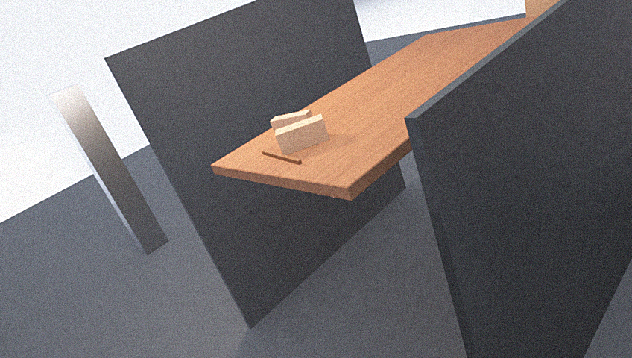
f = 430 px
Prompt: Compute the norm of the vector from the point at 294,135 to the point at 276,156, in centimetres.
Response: 6

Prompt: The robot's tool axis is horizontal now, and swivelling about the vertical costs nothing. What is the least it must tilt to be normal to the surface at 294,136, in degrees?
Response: 0

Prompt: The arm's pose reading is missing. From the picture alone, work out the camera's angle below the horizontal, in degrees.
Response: 24

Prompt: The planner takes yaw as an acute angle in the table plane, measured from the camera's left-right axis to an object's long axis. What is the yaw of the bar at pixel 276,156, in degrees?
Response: 54

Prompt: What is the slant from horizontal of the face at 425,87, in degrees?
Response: 0

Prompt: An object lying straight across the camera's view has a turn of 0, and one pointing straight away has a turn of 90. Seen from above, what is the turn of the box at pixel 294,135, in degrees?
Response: 5

